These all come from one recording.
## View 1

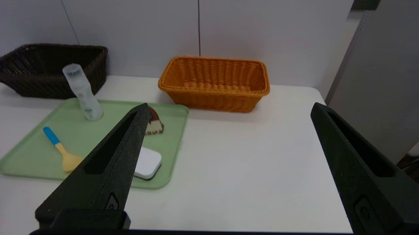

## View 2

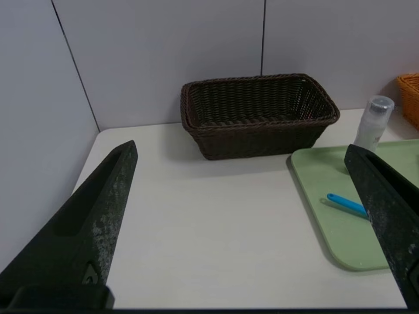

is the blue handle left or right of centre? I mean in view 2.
right
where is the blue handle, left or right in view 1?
left
